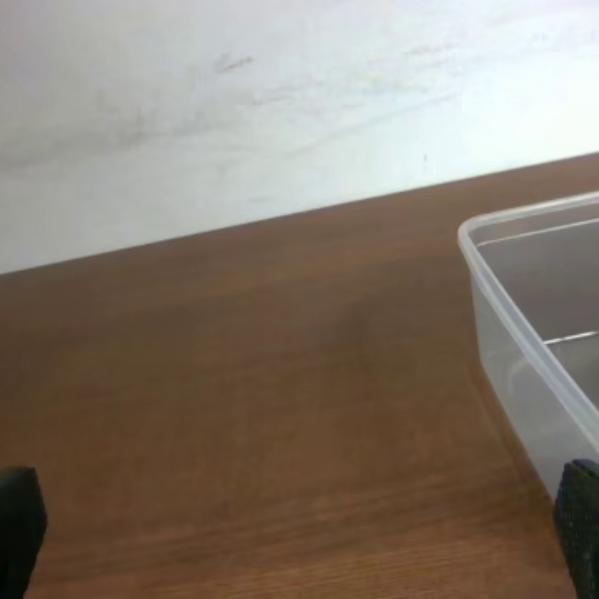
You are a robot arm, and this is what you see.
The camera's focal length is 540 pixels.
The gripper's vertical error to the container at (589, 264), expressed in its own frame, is 0.054m down.
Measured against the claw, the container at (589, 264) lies right.
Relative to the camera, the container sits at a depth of 0.332m.
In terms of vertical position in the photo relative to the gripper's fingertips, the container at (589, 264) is further up.
